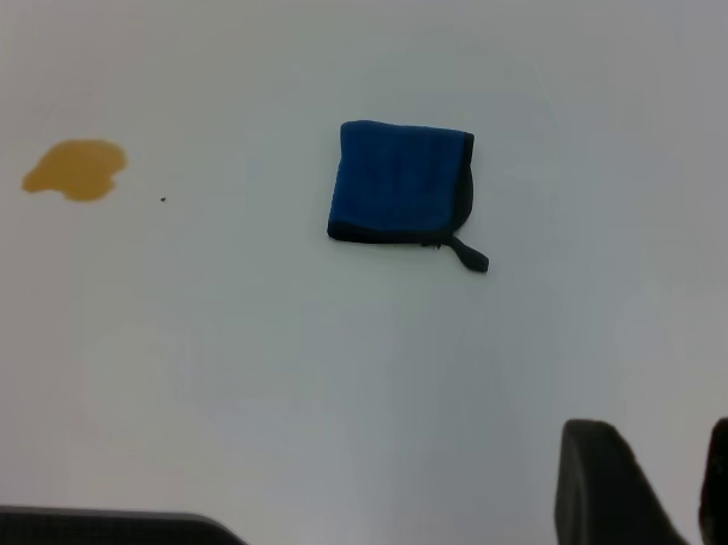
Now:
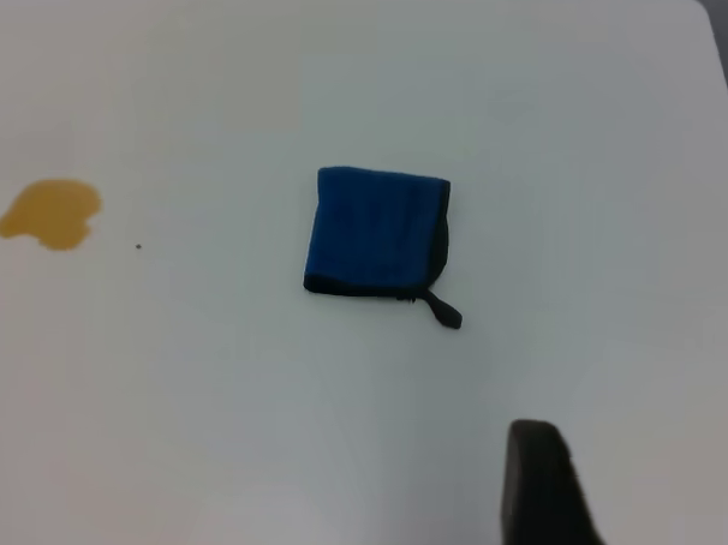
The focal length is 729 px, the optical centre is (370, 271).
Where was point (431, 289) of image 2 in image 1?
[457, 235]
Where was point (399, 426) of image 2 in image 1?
[427, 365]
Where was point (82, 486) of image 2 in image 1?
[104, 424]
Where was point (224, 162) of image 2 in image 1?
[247, 122]
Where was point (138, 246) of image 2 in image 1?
[163, 199]
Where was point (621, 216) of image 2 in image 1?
[647, 167]
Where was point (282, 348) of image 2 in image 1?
[307, 292]
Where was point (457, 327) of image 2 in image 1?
[483, 270]
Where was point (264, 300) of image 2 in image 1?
[288, 248]
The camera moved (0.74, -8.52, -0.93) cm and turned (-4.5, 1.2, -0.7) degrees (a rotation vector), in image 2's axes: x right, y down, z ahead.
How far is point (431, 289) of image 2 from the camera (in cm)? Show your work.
Same point in image 1: (457, 235)
Lens distortion: small
Without the rotation = (457, 235) rotated by (4.5, -1.2, 0.7) degrees = (443, 178)
Disparity in y = 178 - 289 = -111 px
Pixels from centre = 178 - 271 = -93 px
Depth = (focal length * move down - pixels from centre * move ahead) / disparity = (729 * (-8.52) - (-93) * (-0.93)) / (-111) = (-6211.08 - 86.49) / (-111) = -6297.57 / (-111) = 56.7 cm
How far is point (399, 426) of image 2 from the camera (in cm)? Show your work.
Same point in image 1: (427, 365)
Lens distortion: small
Without the rotation = (427, 365) rotated by (4.5, -1.2, 0.7) degrees = (411, 308)
Disparity in y = 308 - 426 = -118 px
Pixels from centre = 308 - 271 = 37 px
Depth = (focal length * move down - pixels from centre * move ahead) / disparity = (729 * (-8.52) - 37 * (-0.93)) / (-118) = (-6211.08 - (-34.41)) / (-118) = -6176.67 / (-118) = 52.3 cm
